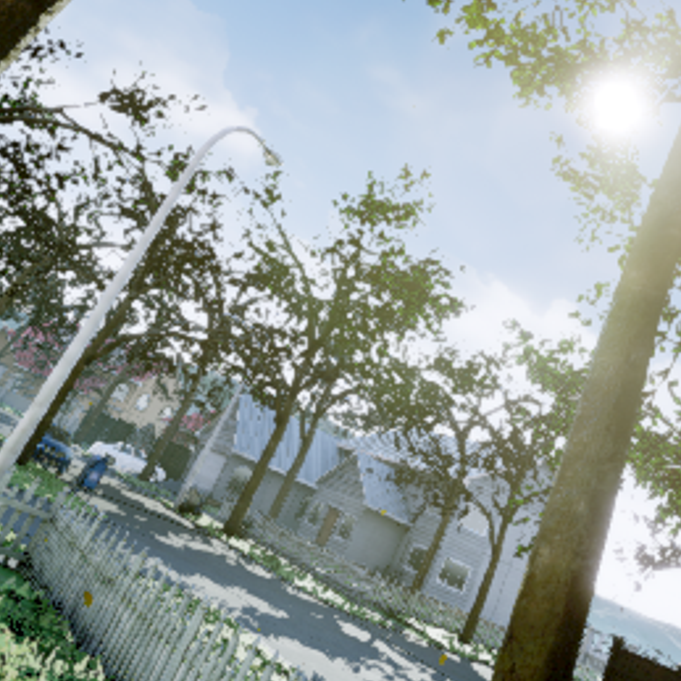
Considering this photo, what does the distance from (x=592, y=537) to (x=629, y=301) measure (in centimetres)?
257

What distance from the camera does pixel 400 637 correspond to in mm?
28462

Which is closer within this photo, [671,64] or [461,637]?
[671,64]

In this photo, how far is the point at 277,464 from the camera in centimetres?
5649

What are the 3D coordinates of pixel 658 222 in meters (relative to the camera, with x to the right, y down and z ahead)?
(3.83, -1.41, 9.57)

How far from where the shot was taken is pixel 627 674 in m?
23.7

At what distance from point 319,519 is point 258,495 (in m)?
4.60

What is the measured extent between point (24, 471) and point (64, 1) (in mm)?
19332

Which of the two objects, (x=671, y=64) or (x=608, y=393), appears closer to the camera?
(x=608, y=393)

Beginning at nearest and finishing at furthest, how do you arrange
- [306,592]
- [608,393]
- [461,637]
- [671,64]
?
[608,393], [671,64], [306,592], [461,637]

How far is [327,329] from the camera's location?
133 ft

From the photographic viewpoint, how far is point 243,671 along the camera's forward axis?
25.2 feet

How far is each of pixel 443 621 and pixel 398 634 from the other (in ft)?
34.9

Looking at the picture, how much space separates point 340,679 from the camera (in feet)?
54.2

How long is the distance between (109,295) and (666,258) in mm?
10854

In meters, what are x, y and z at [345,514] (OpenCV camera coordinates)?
(0.88, 9.19, 51.65)

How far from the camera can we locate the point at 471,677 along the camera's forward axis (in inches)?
1014

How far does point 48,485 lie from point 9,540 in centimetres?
1240

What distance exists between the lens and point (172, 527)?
33.2 meters

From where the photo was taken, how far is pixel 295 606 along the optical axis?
81.8ft

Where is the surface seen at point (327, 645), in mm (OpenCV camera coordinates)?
(13, 6156, 20023)

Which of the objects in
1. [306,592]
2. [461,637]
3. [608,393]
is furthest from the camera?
[461,637]

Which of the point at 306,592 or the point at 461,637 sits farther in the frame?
the point at 461,637
